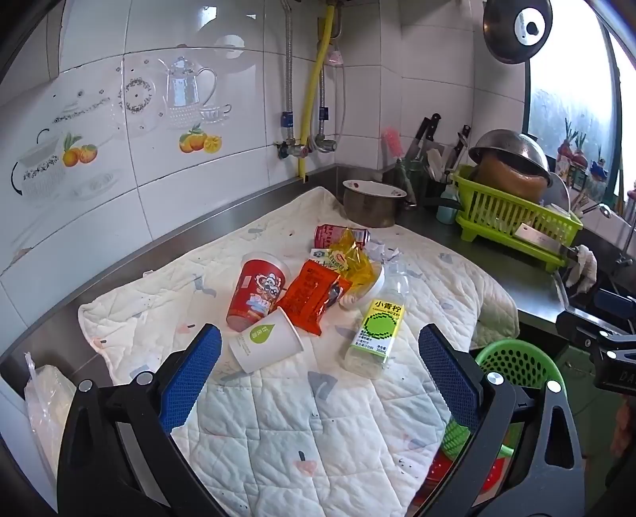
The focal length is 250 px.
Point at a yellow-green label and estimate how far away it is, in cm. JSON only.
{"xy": [259, 334], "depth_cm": 28.5}
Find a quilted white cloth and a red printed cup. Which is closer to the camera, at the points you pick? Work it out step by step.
Quilted white cloth: at (303, 437), depth ≈ 22.7 cm
Red printed cup: at (263, 275), depth ≈ 37.0 cm
Compare the depths: 22.7 < 37.0
Closer: quilted white cloth
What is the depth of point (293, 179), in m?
0.651
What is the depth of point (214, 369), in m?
0.297
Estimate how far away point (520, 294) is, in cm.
42.3
